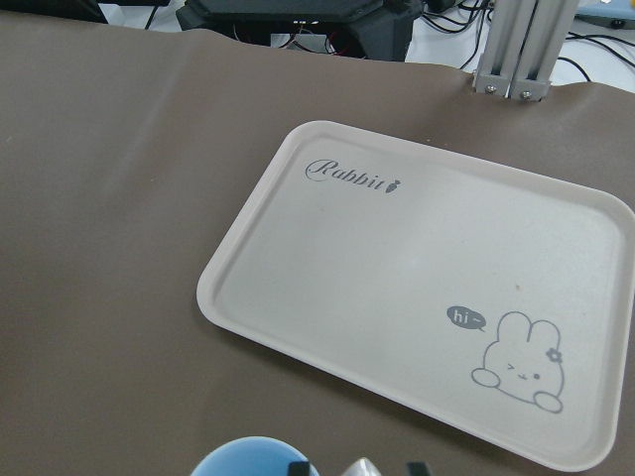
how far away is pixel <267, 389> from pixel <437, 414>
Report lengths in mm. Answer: Approximately 120 mm.
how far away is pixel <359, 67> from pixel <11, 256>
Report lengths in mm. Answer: Approximately 389 mm.
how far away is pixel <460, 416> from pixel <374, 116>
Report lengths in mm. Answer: Approximately 285 mm.
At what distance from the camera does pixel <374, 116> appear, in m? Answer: Approximately 0.457 m.
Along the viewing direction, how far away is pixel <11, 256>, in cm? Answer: Approximately 41.8 cm.
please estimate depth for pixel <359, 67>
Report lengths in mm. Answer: Approximately 494 mm.
